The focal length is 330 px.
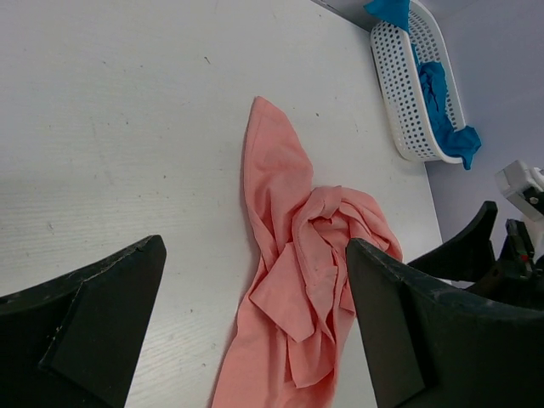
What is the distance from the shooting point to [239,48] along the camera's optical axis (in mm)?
444

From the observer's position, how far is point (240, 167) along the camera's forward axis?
40.9cm

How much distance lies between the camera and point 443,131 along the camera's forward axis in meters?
0.752

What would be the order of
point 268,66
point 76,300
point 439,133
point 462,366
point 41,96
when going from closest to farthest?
point 462,366 → point 76,300 → point 41,96 → point 268,66 → point 439,133

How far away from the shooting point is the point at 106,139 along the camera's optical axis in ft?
1.009

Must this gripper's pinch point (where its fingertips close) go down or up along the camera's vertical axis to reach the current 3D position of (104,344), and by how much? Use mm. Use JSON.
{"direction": "down", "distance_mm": 24}

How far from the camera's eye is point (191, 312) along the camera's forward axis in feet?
1.096

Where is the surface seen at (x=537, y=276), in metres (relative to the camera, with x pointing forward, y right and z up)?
(0.274, 0.226, -0.058)

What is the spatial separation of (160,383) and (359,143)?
1.620 ft

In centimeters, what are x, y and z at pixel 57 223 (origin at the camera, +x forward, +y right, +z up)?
(27.0, -17.0, -1.4)

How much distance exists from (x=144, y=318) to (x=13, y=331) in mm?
68

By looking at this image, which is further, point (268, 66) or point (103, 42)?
point (268, 66)

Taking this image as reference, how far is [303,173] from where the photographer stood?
0.430m

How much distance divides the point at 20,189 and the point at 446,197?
2.824 ft

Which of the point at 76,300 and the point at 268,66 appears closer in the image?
the point at 76,300

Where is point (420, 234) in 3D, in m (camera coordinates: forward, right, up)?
(0.708, 0.330, -0.057)

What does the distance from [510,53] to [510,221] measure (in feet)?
1.959

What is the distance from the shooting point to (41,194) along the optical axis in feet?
0.873

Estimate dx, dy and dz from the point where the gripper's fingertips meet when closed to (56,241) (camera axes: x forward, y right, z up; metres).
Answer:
(0.118, -0.164, -0.011)

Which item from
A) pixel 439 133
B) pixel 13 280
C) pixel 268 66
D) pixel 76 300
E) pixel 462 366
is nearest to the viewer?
pixel 462 366

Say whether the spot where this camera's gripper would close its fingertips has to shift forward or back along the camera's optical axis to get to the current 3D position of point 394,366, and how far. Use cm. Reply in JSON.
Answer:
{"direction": "back", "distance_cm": 5.5}

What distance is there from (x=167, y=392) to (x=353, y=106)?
536 mm

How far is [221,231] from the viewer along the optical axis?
0.375m

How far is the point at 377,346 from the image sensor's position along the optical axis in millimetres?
108

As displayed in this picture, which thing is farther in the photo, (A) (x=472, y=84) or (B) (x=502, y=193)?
(A) (x=472, y=84)

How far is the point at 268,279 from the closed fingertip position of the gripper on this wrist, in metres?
0.238

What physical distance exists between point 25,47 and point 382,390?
351 mm
